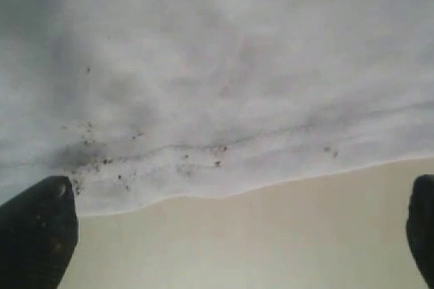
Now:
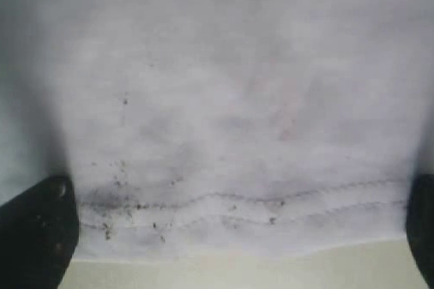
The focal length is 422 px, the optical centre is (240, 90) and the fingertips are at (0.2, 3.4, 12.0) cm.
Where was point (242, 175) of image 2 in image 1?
[191, 127]
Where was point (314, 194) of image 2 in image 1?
[250, 139]
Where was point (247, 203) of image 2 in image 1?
[196, 151]
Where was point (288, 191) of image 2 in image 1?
[229, 138]
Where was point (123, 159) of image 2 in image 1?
[90, 121]
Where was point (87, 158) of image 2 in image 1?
[57, 122]
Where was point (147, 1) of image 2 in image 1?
out of view
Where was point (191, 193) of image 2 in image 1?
[150, 146]
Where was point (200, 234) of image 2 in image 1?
[159, 181]
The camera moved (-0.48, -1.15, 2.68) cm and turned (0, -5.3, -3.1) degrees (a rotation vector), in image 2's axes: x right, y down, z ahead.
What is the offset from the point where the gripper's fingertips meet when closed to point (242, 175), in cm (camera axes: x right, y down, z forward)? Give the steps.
In image 1: (191, 127)
Lens distortion: small
Corrected for the turn = (191, 127) rotated by (0, 5.3, 3.1) degrees = (228, 125)
Shift in y = 125 - 175 = -50 px
Pixels from centre = 125 - 90 = 35 px
Depth = (focal length × move down - pixels from centre × move ahead) / shift = (422 × (-1.15) - 35 × 2.68) / (-50) = (-485.3 - 93.8) / (-50) = -579.1 / (-50) = 11.6 cm
Right of the camera = (x - centre x) × depth / focal length = (242 - 240) × 11.6 / 422 = 0.1 cm
Down from the camera = (y - centre y) × depth / focal length = (175 - 90) × 11.6 / 422 = 2.3 cm
From the fingertips = (right, down, depth) - fingertips = (0.1, 2.3, 11.6) - (0.2, 3.4, 12.0) = (-0.1, -1.1, -0.4) cm
Is that point where the fingertips would close? maybe
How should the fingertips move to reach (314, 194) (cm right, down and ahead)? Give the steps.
In image 1: (250, 139)
Lens distortion: small
Corrected for the turn = (250, 139) rotated by (0, 5.3, 3.1) degrees = (287, 141)
Shift in y = 141 - 194 = -53 px
Pixels from centre = 141 - 90 = 51 px
Depth = (focal length × move down - pixels from centre × move ahead) / shift = (422 × (-1.15) - 51 × 2.68) / (-53) = (-485.3 - 136.68) / (-53) = -621.98 / (-53) = 11.7 cm
Right of the camera = (x - centre x) × depth / focal length = (314 - 240) × 11.7 / 422 = 2.1 cm
Down from the camera = (y - centre y) × depth / focal length = (194 - 90) × 11.7 / 422 = 2.9 cm
From the fingertips = (right, down, depth) - fingertips = (2.1, 2.9, 11.7) - (0.2, 3.4, 12.0) = (1.9, -0.5, -0.3) cm
Is that point where the fingertips would close? yes
